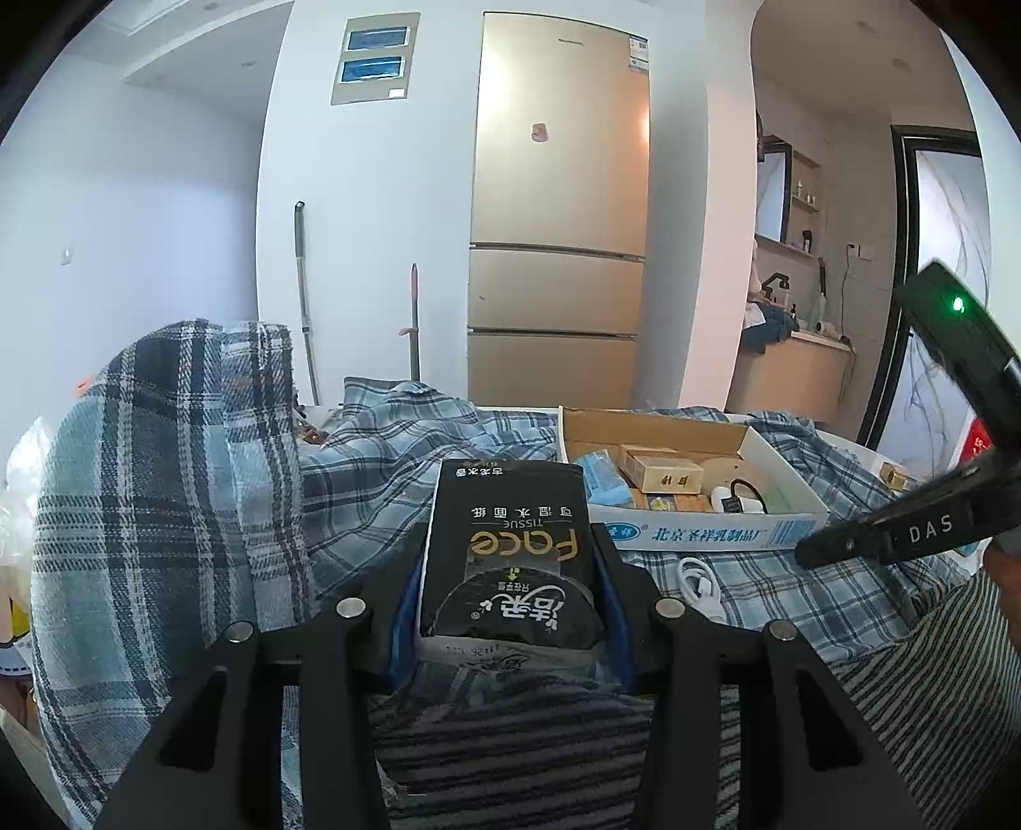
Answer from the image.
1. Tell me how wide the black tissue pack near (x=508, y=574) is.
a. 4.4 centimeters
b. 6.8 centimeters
a.
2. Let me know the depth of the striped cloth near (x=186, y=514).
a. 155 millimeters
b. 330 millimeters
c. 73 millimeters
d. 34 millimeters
c.
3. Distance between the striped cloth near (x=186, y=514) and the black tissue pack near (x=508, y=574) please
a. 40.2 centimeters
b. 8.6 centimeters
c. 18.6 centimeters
b.
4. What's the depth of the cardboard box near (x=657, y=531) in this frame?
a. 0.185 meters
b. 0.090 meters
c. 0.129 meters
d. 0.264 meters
d.
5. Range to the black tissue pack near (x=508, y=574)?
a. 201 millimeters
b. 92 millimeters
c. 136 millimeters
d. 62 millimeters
b.
